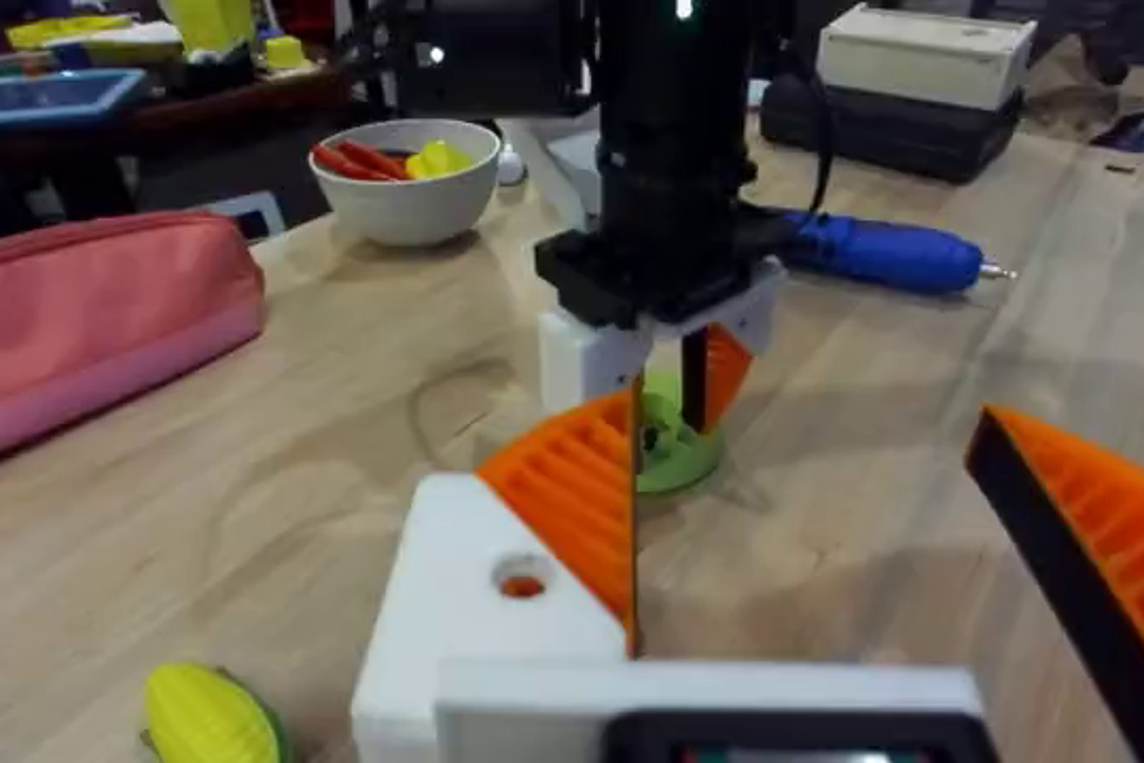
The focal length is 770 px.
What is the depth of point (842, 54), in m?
0.799
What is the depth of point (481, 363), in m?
0.509
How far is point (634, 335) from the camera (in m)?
0.329
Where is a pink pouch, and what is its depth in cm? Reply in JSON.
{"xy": [94, 306], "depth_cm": 46.3}
